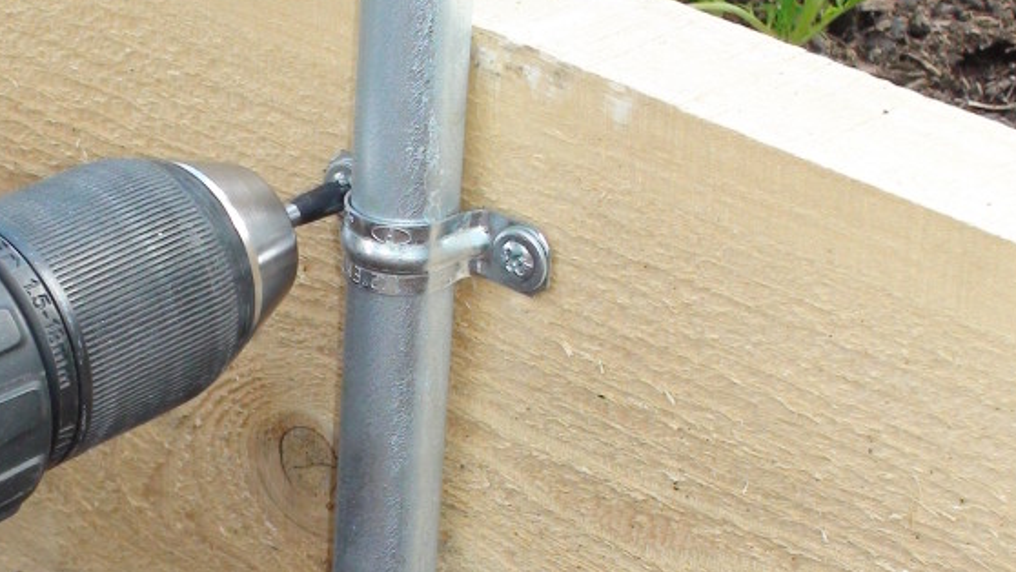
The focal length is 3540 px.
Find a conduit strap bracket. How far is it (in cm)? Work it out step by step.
Location: (447, 252)
Opposite edges: (345, 250), (548, 252)
Size in the image = sqrt((548 - 345)^2 + (252 - 250)^2) = 203 px
True size ≈ 4.0 cm
Depth = focal length * true size / size in the image = 3540 * 4.0 / 203 = 69.8 cm
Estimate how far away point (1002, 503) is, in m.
0.66
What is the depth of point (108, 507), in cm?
82.1
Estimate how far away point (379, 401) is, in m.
0.70
